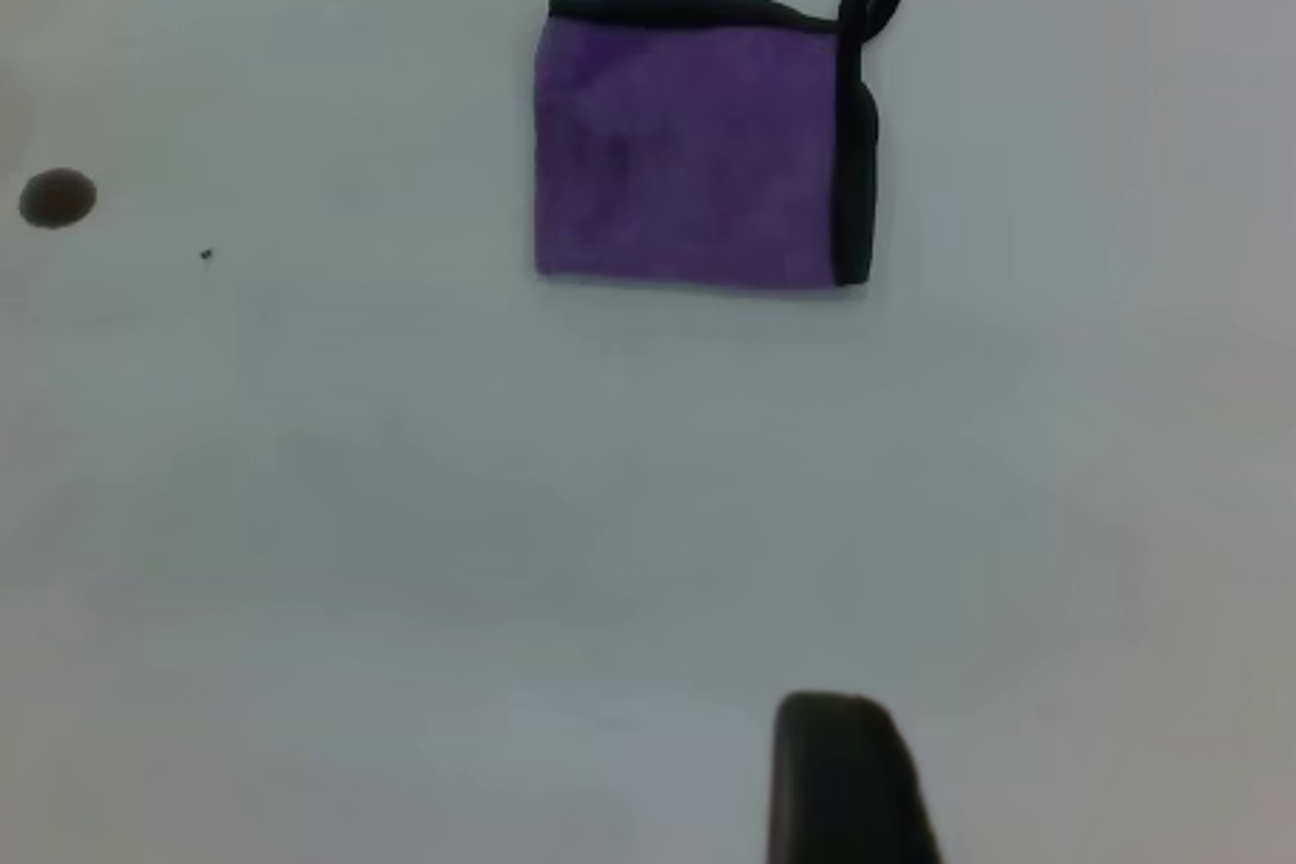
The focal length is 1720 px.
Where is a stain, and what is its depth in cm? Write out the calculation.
Position in the image: (58, 197)
Edges: (21, 198), (98, 198)
Size in the image = 98 − 21 = 77 px
Real size ≈ 2.7 cm
Depth = focal length × real size ÷ size in the image = 1720 × 2.7 ÷ 77 = 60.3 cm
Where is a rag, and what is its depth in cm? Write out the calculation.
Position in the image: (703, 157)
Edges: (535, 126), (876, 126)
Size in the image = 876 − 535 = 341 px
Real size ≈ 11.6 cm
Depth = focal length × real size ÷ size in the image = 1720 × 11.6 ÷ 341 = 58.5 cm
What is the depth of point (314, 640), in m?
0.51
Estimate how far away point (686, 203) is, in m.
0.58
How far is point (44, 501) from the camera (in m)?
0.54
